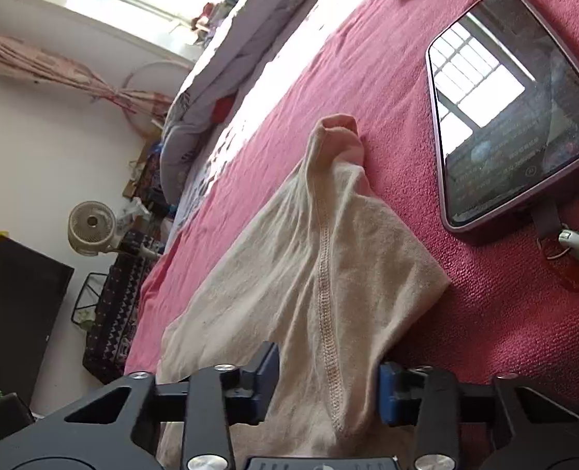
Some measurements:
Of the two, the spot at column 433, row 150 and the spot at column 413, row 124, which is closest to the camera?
the spot at column 433, row 150
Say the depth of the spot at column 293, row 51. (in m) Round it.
0.74 m
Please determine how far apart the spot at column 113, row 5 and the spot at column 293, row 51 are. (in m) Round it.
2.80 m
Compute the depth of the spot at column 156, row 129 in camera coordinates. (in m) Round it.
2.67 m
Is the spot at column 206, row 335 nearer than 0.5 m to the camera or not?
yes
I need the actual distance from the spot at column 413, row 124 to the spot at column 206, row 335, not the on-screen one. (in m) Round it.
0.24 m
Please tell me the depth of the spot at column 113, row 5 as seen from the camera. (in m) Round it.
2.56 m
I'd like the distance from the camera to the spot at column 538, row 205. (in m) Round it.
0.11 m
